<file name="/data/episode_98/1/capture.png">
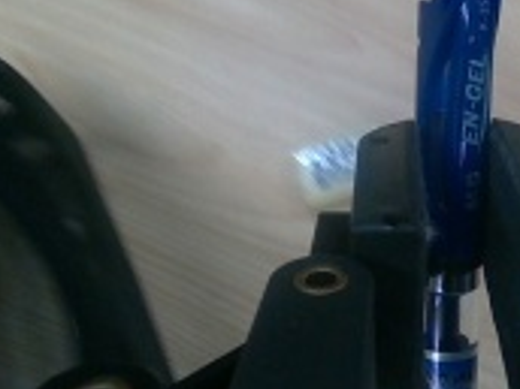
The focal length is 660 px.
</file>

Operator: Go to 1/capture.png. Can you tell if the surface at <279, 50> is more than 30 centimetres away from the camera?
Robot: No
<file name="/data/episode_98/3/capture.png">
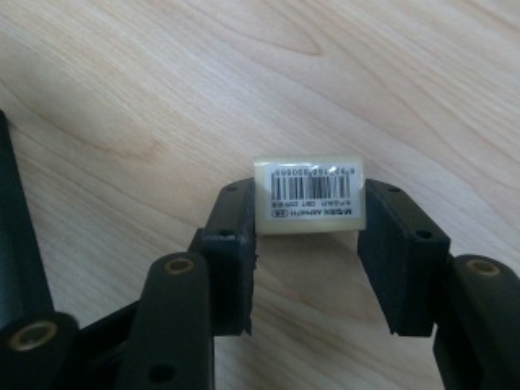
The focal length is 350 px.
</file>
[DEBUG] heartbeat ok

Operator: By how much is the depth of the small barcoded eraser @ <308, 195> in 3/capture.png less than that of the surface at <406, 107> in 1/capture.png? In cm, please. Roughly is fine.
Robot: 13 centimetres
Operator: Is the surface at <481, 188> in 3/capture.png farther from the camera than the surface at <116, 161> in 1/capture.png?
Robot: No
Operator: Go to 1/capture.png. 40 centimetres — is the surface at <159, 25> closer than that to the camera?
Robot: Yes
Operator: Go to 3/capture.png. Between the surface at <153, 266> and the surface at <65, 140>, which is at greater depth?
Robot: The surface at <65, 140>
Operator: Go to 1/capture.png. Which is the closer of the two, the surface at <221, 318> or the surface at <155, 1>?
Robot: The surface at <221, 318>
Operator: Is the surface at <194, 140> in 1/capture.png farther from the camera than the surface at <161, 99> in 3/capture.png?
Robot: Yes
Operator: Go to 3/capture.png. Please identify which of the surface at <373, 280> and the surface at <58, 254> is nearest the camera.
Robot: The surface at <373, 280>
